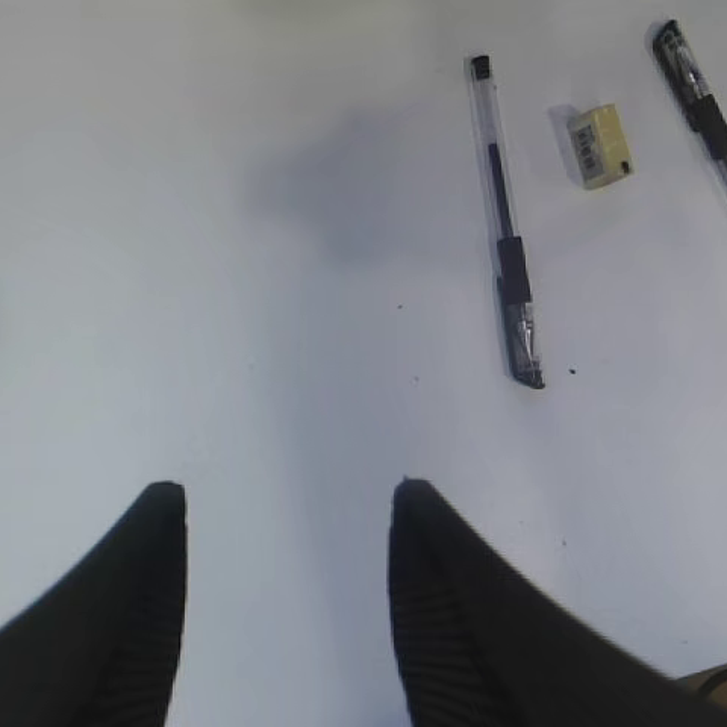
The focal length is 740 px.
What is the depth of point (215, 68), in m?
0.328
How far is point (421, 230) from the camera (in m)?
0.335
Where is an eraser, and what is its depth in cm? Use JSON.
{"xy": [597, 143], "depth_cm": 33.0}
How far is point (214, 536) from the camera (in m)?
0.316
